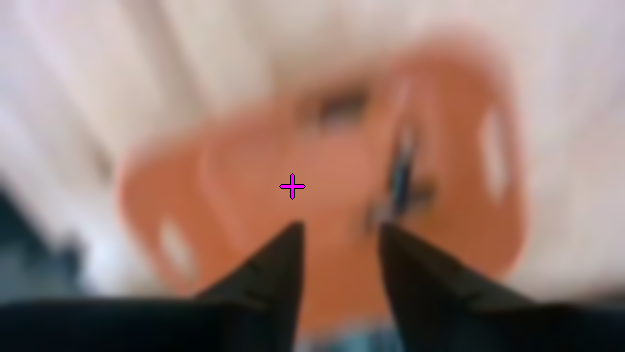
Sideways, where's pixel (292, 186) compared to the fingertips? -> Best guess: 2.8 centimetres to the left.
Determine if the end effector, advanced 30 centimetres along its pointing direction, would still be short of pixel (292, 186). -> no
